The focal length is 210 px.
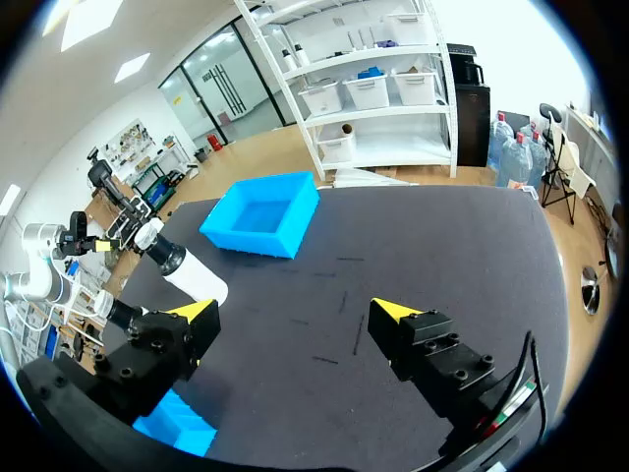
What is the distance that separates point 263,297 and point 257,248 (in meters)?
0.10

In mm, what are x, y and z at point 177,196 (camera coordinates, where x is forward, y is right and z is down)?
(3348, -2351, -640)

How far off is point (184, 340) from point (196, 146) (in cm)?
554.2

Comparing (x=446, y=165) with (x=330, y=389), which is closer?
(x=330, y=389)

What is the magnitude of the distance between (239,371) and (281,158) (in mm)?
2554

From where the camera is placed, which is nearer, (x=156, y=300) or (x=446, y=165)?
(x=156, y=300)

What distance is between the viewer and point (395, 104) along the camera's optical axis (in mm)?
1077

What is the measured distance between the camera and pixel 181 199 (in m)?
3.13

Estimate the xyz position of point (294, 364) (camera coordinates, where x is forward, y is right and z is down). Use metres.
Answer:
(0.245, -0.012, 0.185)

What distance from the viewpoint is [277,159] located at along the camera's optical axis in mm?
2571

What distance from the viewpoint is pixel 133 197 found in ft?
8.92

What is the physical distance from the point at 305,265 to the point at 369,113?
4.017ft

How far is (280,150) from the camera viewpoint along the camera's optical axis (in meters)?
2.72

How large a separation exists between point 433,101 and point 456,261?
1.22m

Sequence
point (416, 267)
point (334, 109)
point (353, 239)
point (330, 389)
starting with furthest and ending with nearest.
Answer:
point (334, 109)
point (353, 239)
point (416, 267)
point (330, 389)

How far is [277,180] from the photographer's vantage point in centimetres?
46.1

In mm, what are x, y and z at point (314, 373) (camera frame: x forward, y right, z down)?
(228, 14, 189)

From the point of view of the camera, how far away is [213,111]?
3591 millimetres

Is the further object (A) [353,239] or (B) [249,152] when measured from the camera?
(B) [249,152]

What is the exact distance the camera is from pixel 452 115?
0.91 meters

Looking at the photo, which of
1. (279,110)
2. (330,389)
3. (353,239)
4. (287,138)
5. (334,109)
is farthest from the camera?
(279,110)

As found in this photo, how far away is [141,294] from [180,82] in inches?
189.30

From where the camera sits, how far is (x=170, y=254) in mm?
277
